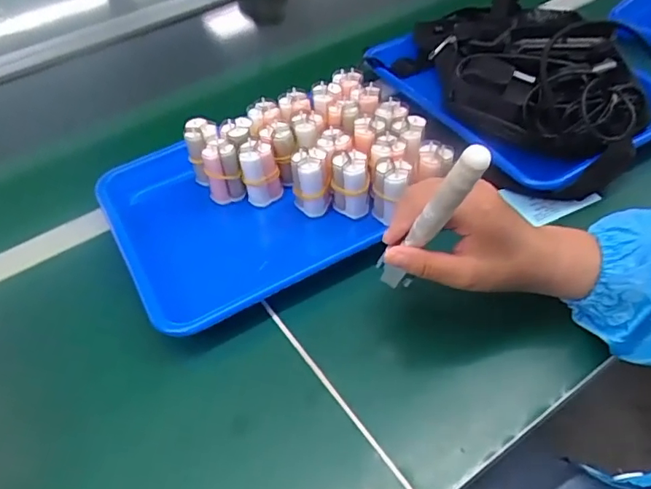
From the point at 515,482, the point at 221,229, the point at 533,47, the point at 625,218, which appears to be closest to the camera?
the point at 625,218

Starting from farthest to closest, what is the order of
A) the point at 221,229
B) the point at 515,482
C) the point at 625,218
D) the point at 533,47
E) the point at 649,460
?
the point at 649,460 → the point at 533,47 → the point at 221,229 → the point at 515,482 → the point at 625,218

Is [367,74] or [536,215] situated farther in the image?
[367,74]

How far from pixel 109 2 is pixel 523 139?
128.4cm

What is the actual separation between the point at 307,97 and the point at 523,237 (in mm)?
295

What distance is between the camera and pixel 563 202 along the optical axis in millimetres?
519

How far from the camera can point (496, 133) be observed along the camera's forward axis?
0.55 metres

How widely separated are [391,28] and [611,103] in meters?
1.25

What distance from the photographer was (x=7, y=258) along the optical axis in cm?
54.5

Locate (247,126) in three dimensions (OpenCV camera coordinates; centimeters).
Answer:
(-8.0, -12.1, 53.9)

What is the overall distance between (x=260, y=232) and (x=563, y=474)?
1.233 feet

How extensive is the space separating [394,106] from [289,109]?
0.361 feet

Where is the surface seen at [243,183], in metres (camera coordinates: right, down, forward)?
(-0.085, -0.063, 0.543)

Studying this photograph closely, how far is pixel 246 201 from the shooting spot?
553mm

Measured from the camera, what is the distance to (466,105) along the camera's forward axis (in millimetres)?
573

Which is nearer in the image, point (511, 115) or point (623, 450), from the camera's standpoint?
point (511, 115)

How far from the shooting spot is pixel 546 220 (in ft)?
1.70

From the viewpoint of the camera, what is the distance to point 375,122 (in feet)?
1.74

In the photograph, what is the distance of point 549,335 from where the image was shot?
1.422 feet

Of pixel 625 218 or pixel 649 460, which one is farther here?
pixel 649 460

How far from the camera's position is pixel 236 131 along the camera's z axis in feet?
1.77

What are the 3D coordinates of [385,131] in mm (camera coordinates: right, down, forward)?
(58, -110, 514)

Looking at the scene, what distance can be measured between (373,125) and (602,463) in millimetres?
917
